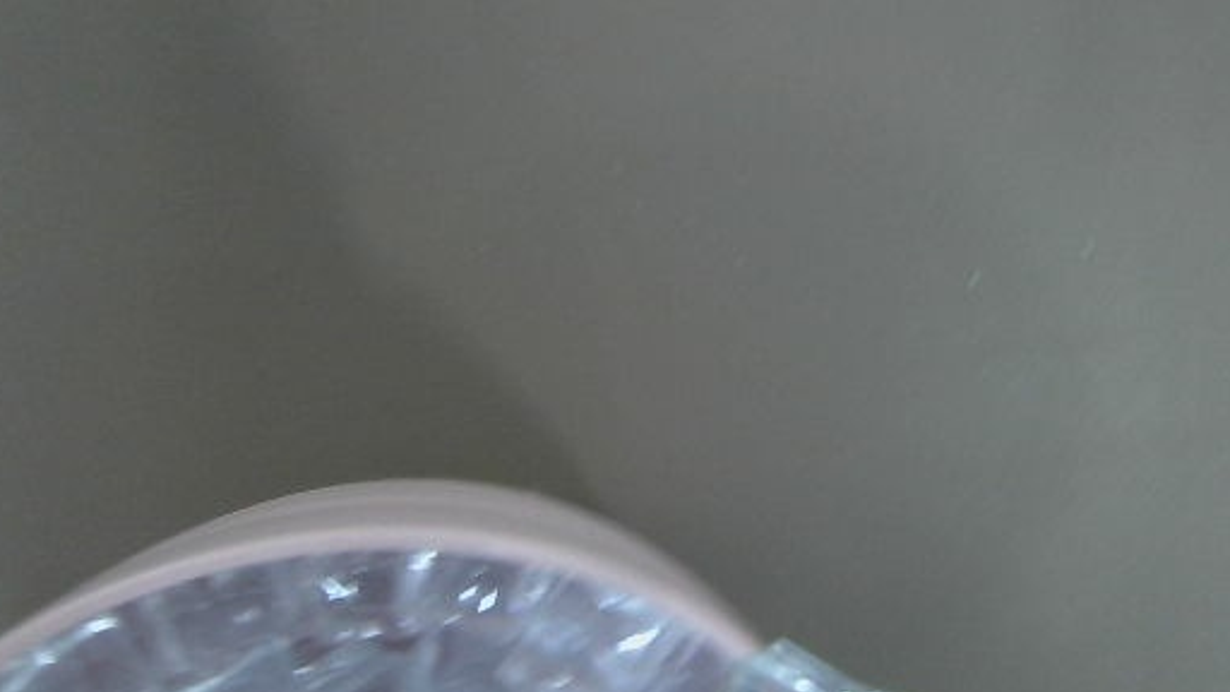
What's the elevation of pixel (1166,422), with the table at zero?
roughly 0.0cm
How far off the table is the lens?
roughly 27.3cm
